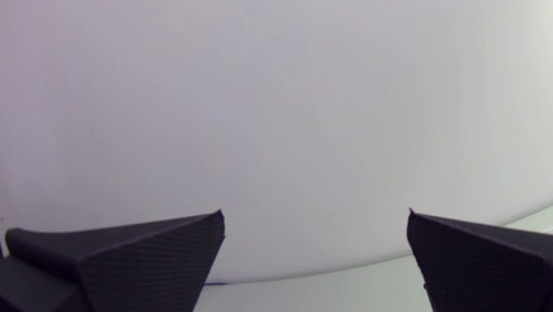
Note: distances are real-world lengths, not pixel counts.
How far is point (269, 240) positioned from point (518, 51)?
0.818 m

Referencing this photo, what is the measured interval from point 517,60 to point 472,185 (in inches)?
13.97

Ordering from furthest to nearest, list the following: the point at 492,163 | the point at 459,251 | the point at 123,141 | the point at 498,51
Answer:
1. the point at 123,141
2. the point at 492,163
3. the point at 498,51
4. the point at 459,251

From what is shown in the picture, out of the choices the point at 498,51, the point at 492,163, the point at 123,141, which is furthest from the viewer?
the point at 123,141

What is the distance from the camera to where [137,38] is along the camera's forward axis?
634 millimetres

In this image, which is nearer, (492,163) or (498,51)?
(498,51)

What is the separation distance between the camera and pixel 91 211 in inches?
31.45

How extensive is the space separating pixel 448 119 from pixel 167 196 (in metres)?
0.732

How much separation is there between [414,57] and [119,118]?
74.4 centimetres

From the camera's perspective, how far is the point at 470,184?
2.057ft

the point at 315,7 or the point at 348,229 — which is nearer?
the point at 315,7

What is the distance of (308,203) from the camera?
2.277 ft

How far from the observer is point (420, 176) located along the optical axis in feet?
2.106

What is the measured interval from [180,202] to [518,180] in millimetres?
924

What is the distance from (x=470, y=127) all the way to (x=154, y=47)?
0.794m

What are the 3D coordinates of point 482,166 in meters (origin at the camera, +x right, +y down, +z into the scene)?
(0.519, 0.032, 0.611)

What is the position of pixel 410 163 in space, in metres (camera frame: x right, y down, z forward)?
(0.313, 0.020, 0.638)

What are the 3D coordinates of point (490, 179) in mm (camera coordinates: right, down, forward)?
(552, 68, 615)

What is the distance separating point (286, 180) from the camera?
26.98 inches

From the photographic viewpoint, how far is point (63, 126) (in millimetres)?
734

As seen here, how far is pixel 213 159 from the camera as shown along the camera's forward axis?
69.2cm

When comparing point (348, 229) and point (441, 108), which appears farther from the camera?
point (348, 229)

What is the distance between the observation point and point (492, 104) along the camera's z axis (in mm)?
568
